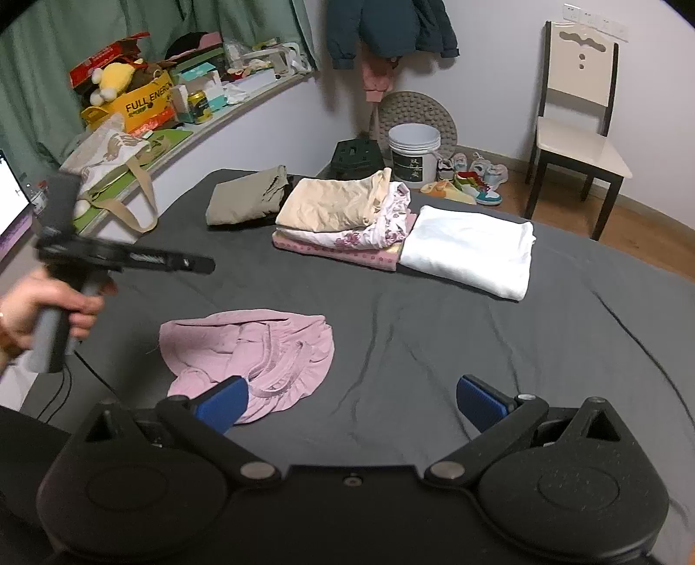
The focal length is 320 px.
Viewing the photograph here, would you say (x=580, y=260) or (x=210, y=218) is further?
(x=210, y=218)

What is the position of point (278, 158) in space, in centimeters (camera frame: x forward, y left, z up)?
(126.0, 32.3, 61.0)

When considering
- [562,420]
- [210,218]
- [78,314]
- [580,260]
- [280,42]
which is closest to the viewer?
[562,420]

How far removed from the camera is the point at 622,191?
1.27m

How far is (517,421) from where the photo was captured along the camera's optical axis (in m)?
0.07

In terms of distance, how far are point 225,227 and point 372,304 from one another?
17.09 inches

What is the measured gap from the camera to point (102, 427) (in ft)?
0.21

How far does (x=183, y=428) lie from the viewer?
67 millimetres

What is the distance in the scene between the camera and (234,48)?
1.11 m

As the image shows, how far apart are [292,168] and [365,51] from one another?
25.34 inches

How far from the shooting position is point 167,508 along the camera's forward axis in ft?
0.13

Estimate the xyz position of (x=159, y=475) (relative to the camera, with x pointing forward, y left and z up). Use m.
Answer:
(0.047, 0.037, -0.033)

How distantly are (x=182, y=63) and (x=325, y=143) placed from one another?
855 millimetres

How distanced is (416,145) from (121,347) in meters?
1.37

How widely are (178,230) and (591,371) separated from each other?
97.0 cm

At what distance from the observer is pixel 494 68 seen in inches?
46.42

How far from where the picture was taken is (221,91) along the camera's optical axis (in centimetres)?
91.6

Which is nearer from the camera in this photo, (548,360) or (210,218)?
(548,360)

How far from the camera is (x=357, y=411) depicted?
0.44 meters

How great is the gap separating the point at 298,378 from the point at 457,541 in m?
0.46

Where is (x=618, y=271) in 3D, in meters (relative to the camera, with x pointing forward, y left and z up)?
(0.512, -0.558, 0.063)

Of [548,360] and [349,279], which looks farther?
[349,279]

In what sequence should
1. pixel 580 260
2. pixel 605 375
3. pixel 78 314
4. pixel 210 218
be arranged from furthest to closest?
pixel 210 218, pixel 580 260, pixel 605 375, pixel 78 314
